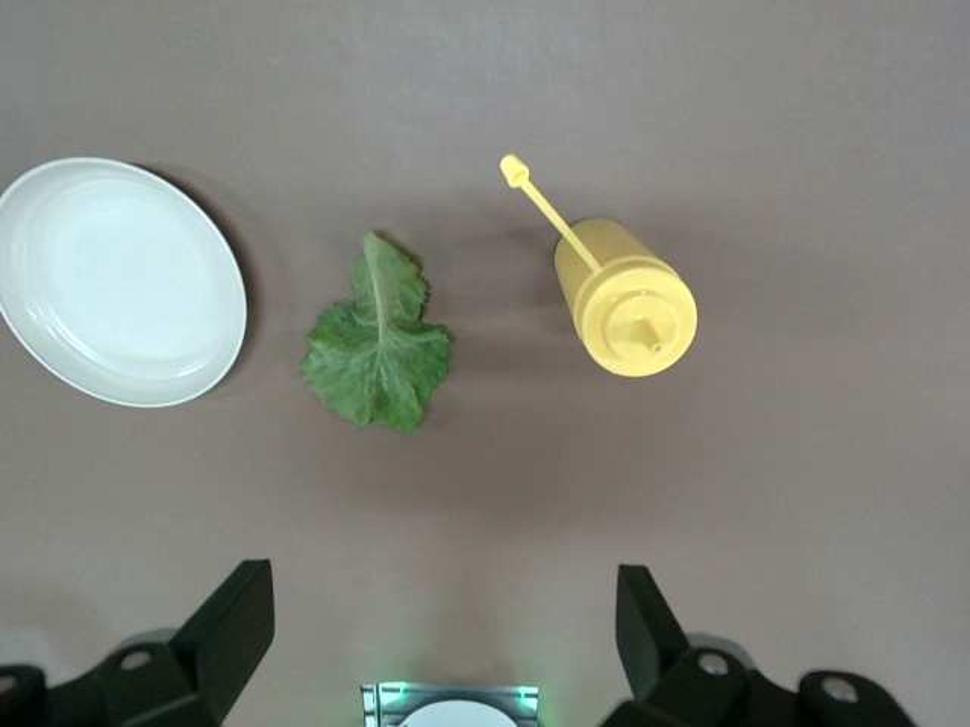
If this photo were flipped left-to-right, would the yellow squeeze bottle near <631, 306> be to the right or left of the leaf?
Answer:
Left
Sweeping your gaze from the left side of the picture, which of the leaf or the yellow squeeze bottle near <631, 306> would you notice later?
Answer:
The yellow squeeze bottle
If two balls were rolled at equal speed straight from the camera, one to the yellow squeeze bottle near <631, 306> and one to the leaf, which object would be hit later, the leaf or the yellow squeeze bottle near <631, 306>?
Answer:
The leaf
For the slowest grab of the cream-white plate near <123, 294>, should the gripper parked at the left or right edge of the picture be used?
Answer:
Right
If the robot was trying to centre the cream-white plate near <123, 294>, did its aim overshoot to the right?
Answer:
Yes
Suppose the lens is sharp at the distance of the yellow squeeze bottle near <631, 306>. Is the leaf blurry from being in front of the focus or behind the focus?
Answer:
Behind the focus
